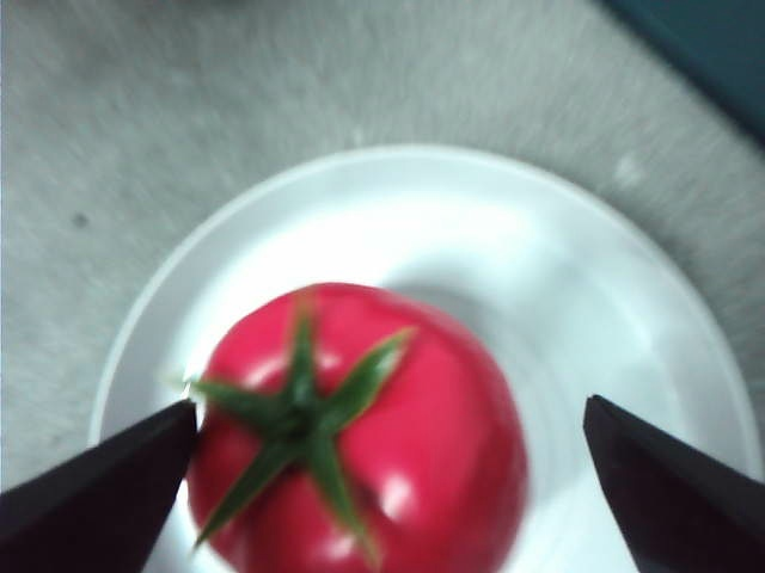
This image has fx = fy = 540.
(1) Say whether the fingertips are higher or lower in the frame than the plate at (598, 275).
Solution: Lower.
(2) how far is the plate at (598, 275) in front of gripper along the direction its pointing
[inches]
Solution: 1.9 in.
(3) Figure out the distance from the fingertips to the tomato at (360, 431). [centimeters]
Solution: 2.2 cm.
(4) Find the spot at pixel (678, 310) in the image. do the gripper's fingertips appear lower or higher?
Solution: Lower.
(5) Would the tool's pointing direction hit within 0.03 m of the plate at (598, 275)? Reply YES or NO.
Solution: NO.
